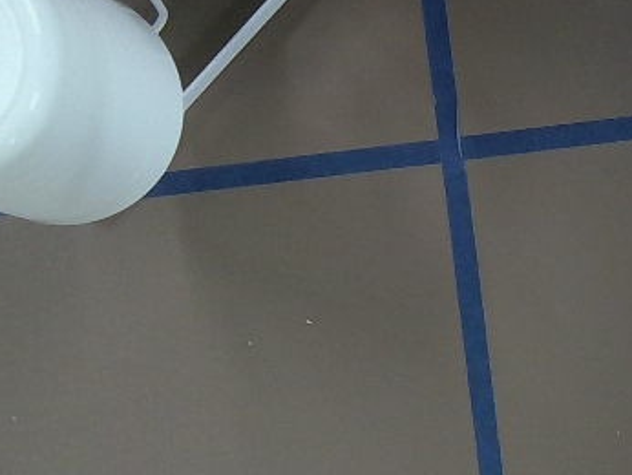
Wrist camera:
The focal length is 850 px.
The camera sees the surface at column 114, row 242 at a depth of 360mm.
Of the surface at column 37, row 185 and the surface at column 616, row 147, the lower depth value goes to the surface at column 37, row 185.
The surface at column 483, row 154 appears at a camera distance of 347mm.
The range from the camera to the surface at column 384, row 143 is 351mm.
